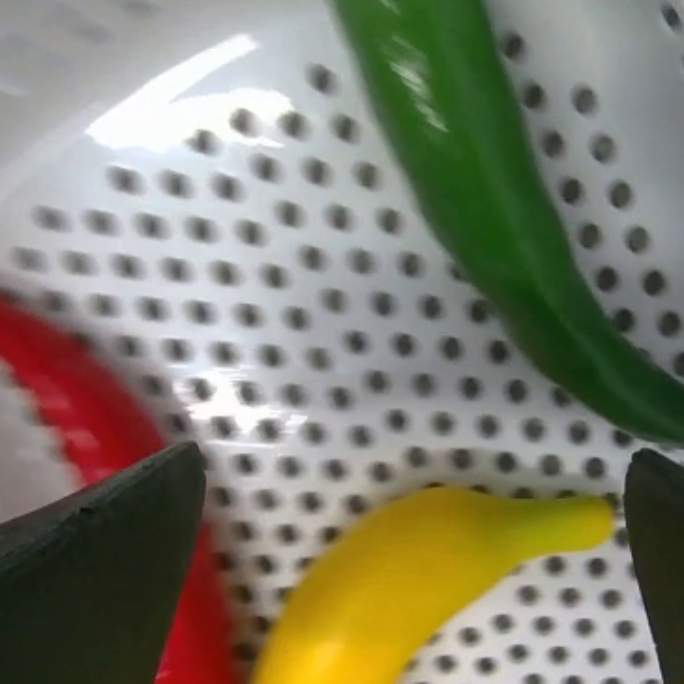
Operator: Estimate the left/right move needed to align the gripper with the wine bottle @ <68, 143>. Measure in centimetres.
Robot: No wine bottle visible.
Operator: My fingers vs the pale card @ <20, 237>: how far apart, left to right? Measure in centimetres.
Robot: No pale card in view.
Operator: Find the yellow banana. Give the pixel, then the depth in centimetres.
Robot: <366, 641>, 17.8 centimetres
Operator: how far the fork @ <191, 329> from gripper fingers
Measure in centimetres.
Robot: Not in this picture.
